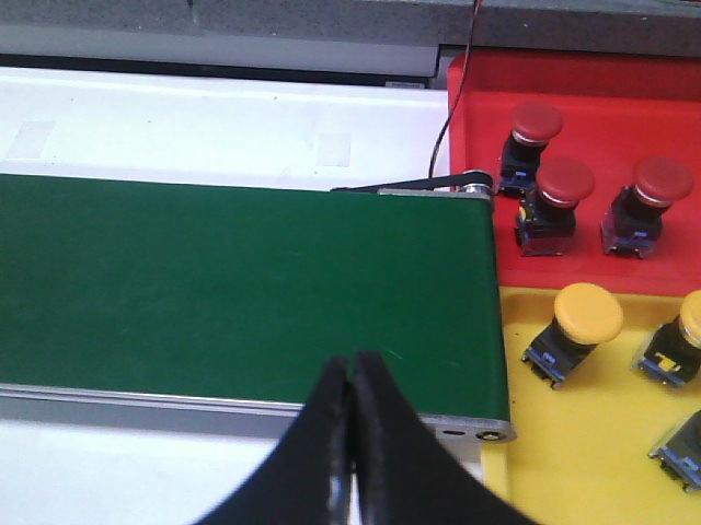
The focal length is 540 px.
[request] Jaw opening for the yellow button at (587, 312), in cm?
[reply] Around 3.7 centimetres.
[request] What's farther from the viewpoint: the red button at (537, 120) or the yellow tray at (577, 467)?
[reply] The red button.
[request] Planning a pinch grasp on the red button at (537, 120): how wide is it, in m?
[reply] Around 0.036 metres.
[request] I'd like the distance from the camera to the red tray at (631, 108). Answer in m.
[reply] Around 0.507 metres.
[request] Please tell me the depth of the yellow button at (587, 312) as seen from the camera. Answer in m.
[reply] Around 0.308 metres.
